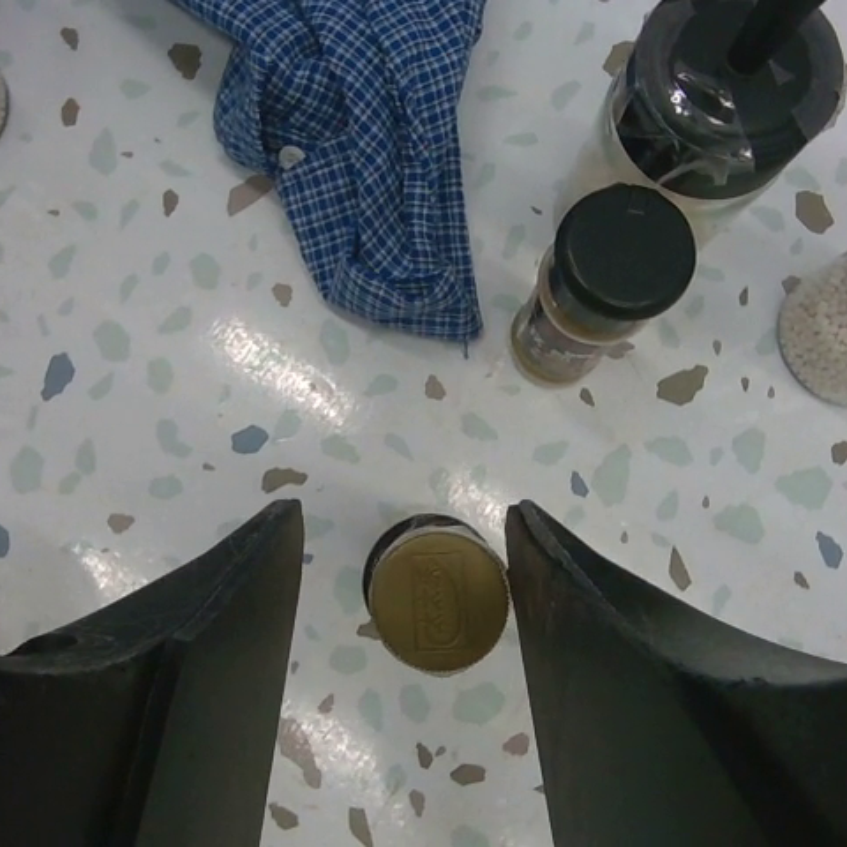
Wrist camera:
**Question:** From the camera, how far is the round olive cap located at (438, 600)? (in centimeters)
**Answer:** That's 13.8 cm.

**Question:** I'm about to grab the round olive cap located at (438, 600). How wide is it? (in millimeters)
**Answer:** Close to 27 mm.

